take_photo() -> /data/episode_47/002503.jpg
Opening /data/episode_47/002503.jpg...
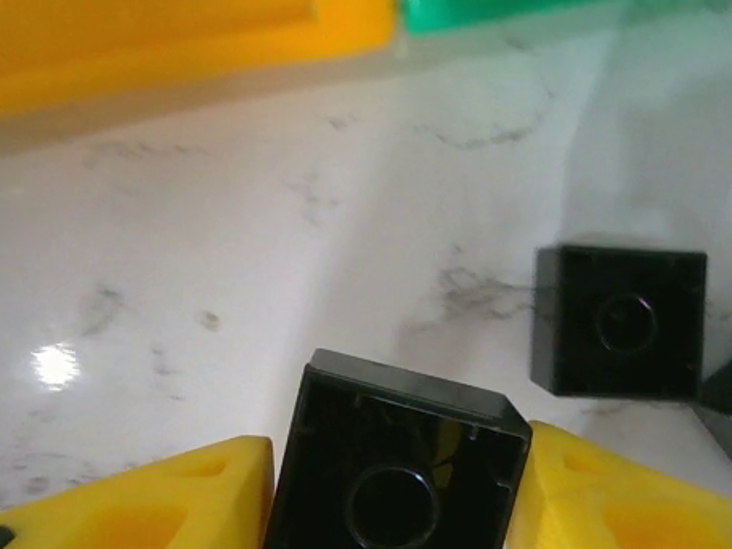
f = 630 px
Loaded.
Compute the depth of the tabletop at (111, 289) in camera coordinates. About 15.2 cm.
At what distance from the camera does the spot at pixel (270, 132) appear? About 15.2 cm.
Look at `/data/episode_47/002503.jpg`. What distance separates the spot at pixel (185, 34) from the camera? About 11.6 cm.
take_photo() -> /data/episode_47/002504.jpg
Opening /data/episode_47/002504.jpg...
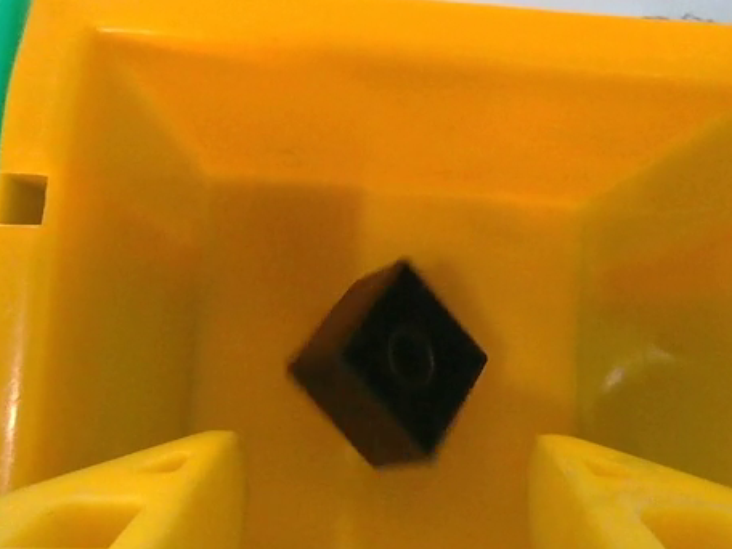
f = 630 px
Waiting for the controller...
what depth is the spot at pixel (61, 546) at About 7.4 cm.
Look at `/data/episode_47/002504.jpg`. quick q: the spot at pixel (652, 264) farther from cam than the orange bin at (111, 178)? Yes.
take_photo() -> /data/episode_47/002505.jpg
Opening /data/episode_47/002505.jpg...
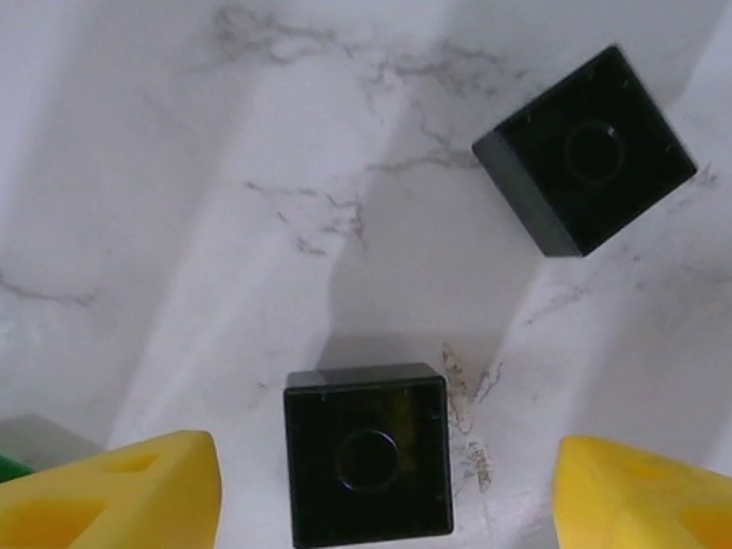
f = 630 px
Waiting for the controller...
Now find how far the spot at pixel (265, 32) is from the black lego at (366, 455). About 9.4 cm.
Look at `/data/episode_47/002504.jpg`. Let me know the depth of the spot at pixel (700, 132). About 10.6 cm.
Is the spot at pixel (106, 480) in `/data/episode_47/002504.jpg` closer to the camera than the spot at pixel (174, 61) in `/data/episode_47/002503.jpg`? Yes.
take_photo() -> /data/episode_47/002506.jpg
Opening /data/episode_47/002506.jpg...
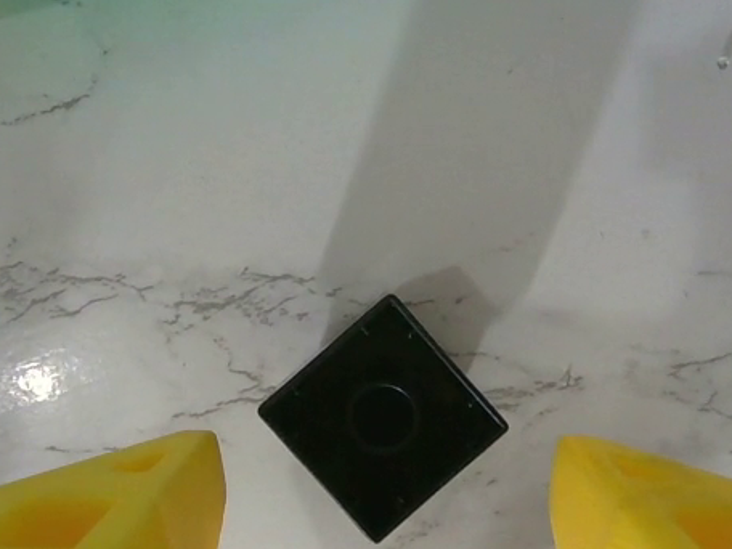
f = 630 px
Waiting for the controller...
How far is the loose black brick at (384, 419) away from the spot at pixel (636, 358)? About 5.8 cm.
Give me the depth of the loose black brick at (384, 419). About 11.2 cm.
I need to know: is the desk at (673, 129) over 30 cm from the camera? No.
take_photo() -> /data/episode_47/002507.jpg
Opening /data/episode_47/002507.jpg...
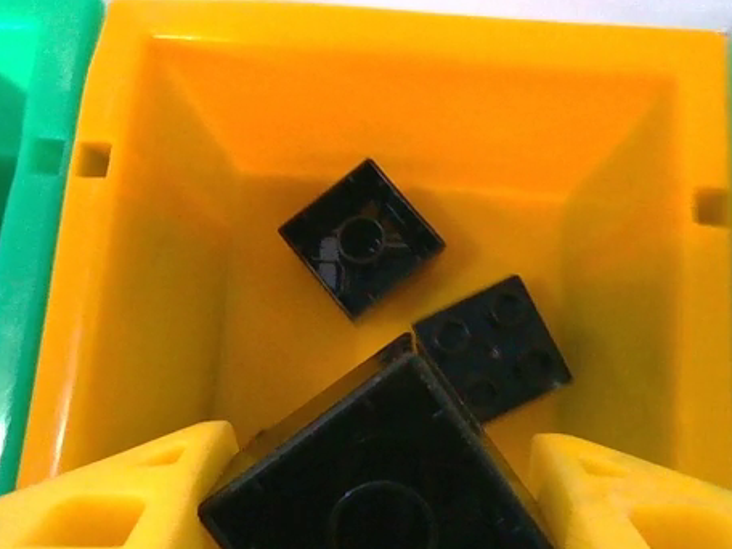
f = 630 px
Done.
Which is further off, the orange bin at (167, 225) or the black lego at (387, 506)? The orange bin.
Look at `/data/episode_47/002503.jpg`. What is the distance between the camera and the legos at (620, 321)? About 13.1 cm.
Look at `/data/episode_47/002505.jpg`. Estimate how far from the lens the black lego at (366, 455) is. About 12.4 cm.
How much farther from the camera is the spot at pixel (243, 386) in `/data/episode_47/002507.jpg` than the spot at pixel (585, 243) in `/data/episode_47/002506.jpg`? 5.0 cm.
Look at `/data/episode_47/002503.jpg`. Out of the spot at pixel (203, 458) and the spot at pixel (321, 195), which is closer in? The spot at pixel (203, 458).
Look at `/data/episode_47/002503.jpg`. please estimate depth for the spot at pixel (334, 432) About 8.3 cm.
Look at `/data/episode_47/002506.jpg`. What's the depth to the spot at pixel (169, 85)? About 13.3 cm.
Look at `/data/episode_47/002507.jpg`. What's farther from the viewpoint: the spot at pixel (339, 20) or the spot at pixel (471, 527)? The spot at pixel (339, 20).
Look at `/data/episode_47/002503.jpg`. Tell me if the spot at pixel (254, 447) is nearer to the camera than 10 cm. Yes.
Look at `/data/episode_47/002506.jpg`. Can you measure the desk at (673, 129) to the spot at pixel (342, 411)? About 9.1 cm.
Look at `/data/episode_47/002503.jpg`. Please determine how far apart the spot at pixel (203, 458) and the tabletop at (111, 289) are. About 8.2 cm.
